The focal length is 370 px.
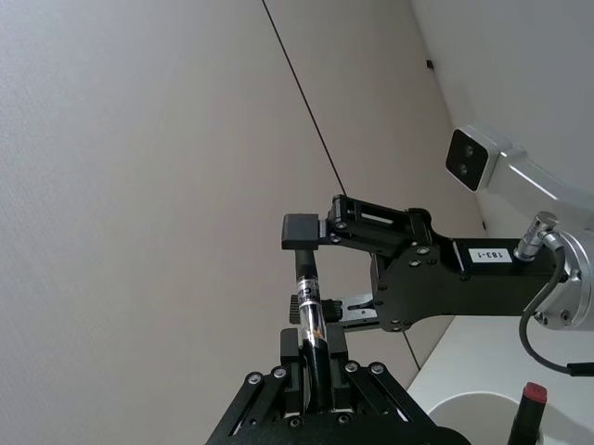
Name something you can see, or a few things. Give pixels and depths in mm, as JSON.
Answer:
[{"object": "pen", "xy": [309, 314], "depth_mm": 161}]

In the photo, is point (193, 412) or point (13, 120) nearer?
point (13, 120)

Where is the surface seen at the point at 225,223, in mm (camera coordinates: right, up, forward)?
(-76, -7, 387)

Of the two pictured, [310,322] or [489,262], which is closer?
[310,322]

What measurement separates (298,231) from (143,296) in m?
0.203

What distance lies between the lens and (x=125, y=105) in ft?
1.130

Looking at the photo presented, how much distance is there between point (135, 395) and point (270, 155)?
11.29 inches

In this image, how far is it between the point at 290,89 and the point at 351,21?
230mm

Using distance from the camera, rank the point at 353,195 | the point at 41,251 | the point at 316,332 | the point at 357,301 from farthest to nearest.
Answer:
the point at 353,195 > the point at 41,251 > the point at 357,301 > the point at 316,332

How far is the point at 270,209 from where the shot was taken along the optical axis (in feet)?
1.410

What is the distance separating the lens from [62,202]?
293 mm

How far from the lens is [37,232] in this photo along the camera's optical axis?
0.913 feet

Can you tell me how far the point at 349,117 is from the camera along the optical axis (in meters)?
0.565

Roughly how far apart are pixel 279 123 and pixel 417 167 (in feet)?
1.025

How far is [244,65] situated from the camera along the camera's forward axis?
0.450 meters

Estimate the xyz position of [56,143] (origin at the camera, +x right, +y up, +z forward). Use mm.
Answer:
(-200, 61, 300)

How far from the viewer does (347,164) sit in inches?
21.20

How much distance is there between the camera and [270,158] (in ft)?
1.466
